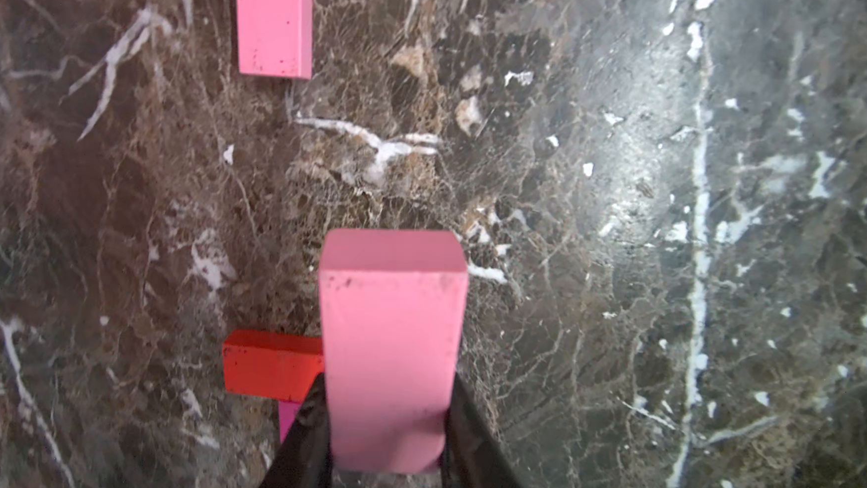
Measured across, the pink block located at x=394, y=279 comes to 0.027 meters.
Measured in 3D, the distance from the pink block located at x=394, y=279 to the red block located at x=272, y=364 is 0.155 meters.
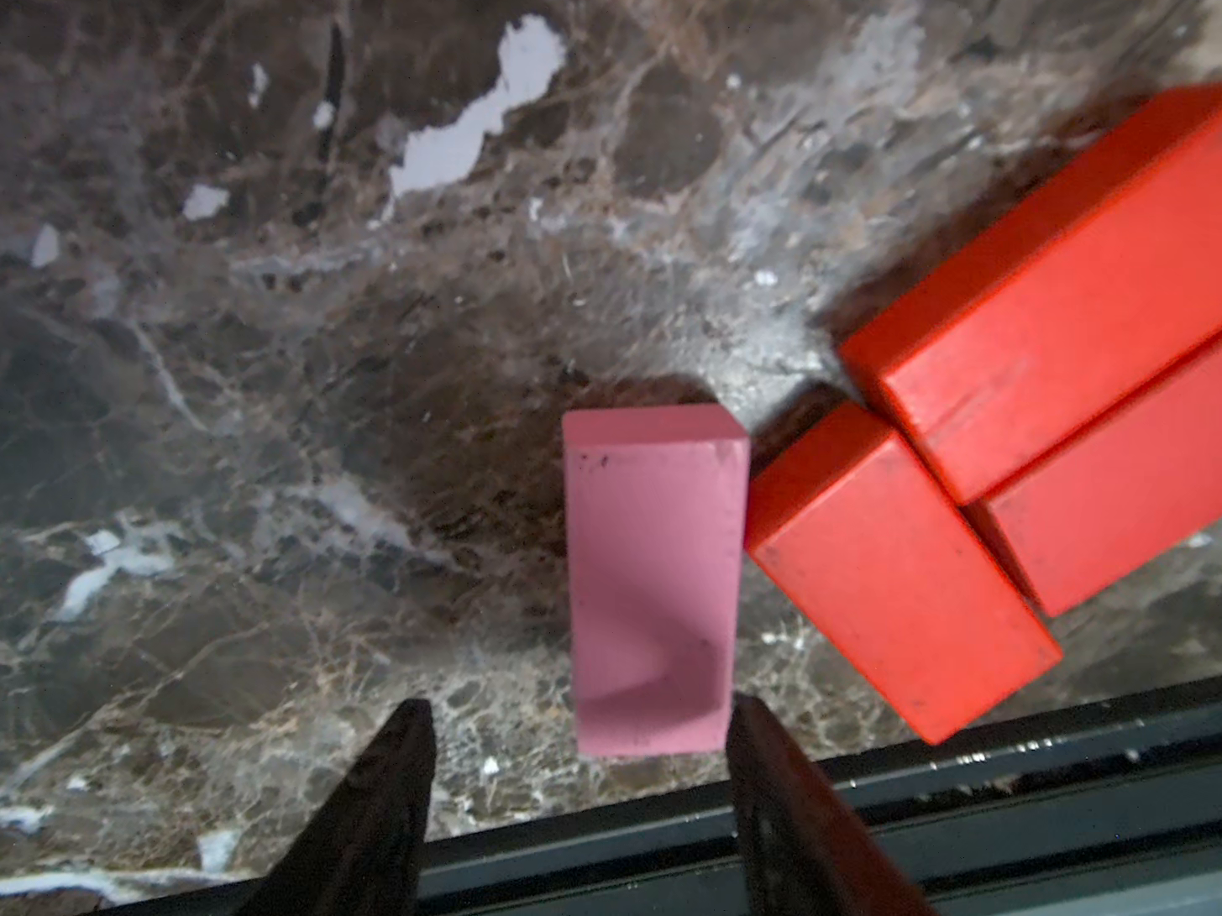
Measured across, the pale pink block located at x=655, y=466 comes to 0.028 meters.
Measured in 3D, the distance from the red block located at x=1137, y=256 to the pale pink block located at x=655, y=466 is 0.073 meters.
